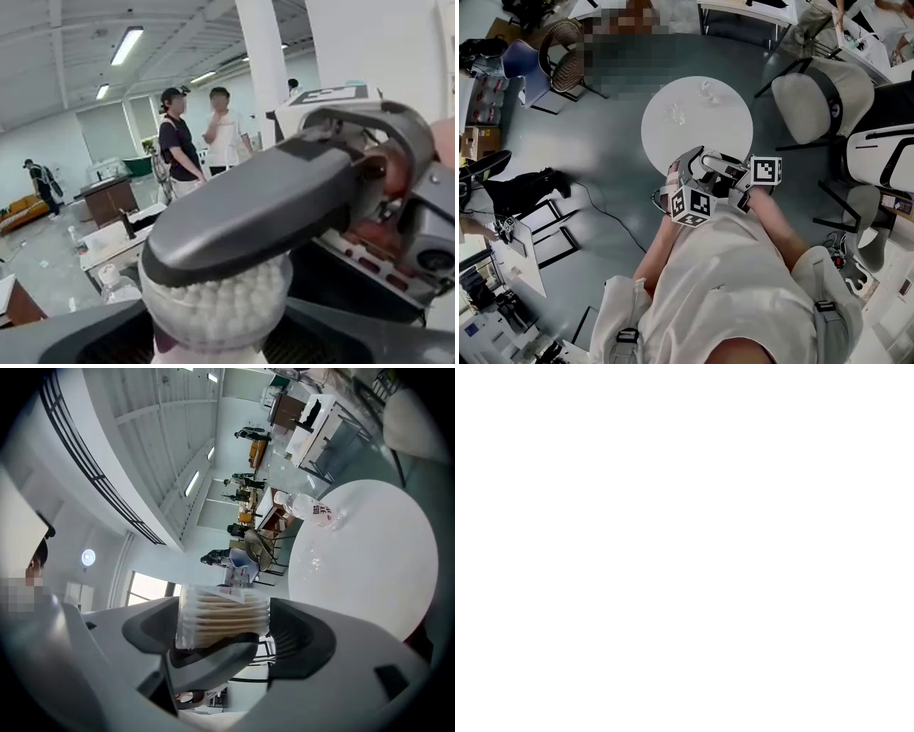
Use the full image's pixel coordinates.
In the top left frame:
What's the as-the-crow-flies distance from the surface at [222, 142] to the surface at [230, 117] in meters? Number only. 0.30
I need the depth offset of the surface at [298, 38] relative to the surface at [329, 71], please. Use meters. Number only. 2.18
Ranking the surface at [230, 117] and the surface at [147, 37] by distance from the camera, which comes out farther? surface at [147, 37]
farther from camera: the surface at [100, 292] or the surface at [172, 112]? surface at [172, 112]
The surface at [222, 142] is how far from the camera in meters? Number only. 2.29
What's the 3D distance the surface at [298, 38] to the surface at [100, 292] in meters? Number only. 5.91
